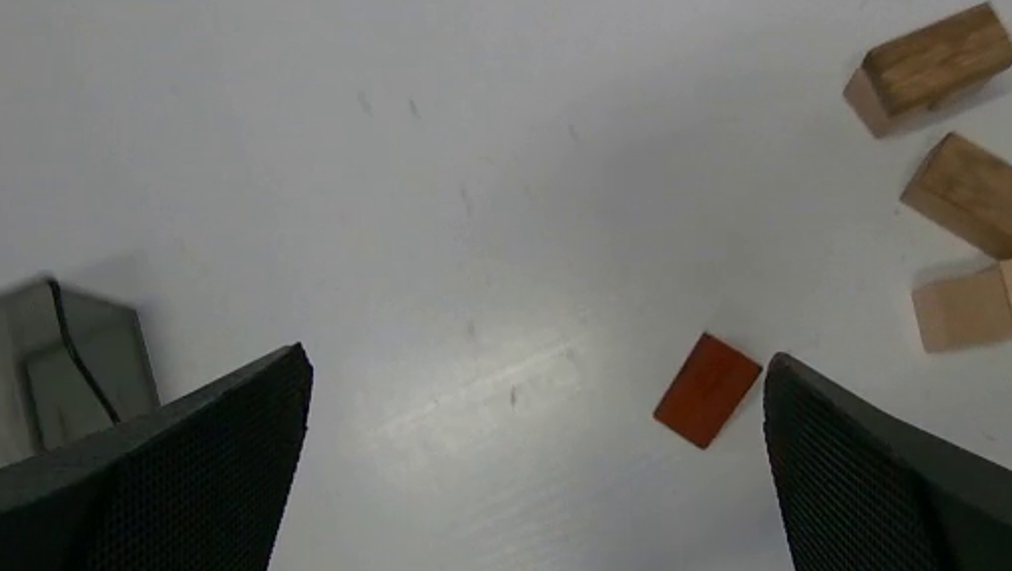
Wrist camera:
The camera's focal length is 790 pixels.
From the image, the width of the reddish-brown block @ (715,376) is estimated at 2.9 cm.
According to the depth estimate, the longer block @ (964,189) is 34.9 cm from the camera.
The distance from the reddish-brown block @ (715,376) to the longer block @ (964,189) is 13.9 cm.
